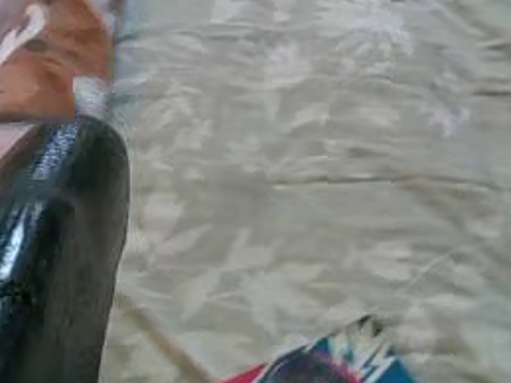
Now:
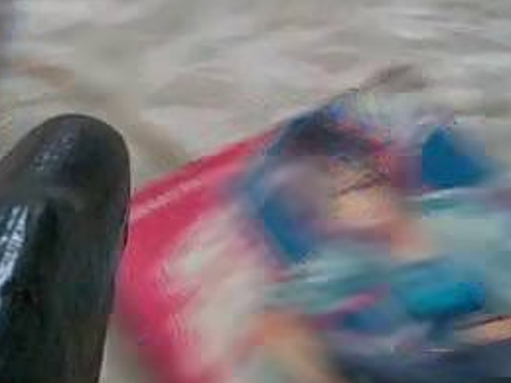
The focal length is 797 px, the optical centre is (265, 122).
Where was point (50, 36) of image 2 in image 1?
hidden
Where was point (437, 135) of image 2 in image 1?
[392, 375]
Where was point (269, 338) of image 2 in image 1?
out of view
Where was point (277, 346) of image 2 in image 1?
out of view
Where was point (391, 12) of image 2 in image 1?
[377, 253]
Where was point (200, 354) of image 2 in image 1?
out of view
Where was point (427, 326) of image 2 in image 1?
out of view
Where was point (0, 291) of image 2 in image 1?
on the gripper
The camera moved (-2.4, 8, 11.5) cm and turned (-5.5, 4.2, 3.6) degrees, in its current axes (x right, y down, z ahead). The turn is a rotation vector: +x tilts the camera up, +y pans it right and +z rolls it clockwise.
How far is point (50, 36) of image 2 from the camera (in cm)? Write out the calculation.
Match in image 1: hidden, so can't triangulate
Depth by eye: about 34.0 cm
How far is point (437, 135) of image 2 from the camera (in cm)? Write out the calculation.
Match in image 1: (392, 375)
Lens distortion: small
With the camera's turn undone = (392, 375) rotated by (5.5, -4.2, -3.6) degrees = (343, 285)
Shift in y = 285 - 135 = 150 px
Pixels from centre = 285 - 122 = 163 px
Depth = (focal length * move down - pixels from centre * move ahead) / shift = (797 * 8 - 163 * 11.5) / 150 = (6376 - 1874.5) / 150 = 4501.5 / 150 = 30.0 cm
